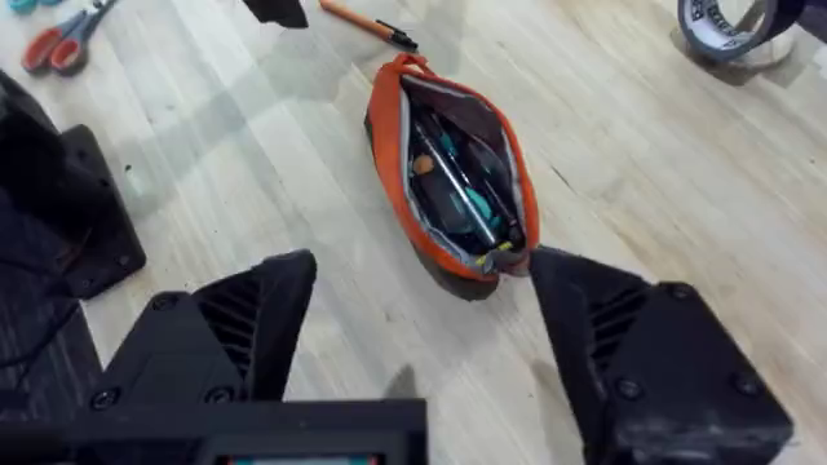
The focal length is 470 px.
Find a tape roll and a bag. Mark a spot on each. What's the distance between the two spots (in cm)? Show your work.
Tape roll: pixel (719, 40), depth ≈ 46.7 cm
Bag: pixel (420, 102), depth ≈ 44.2 cm
Offset across the image ≈ 30.4 cm
Depth offset = 46.7 − 44.2 = 2.5 cm
Total distance = √(offset across the image² + depth offset²) = √(30.4² + 2.5²) = 30.5 cm
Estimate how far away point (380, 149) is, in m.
0.409
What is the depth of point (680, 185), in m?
0.439
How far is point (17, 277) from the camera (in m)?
1.384
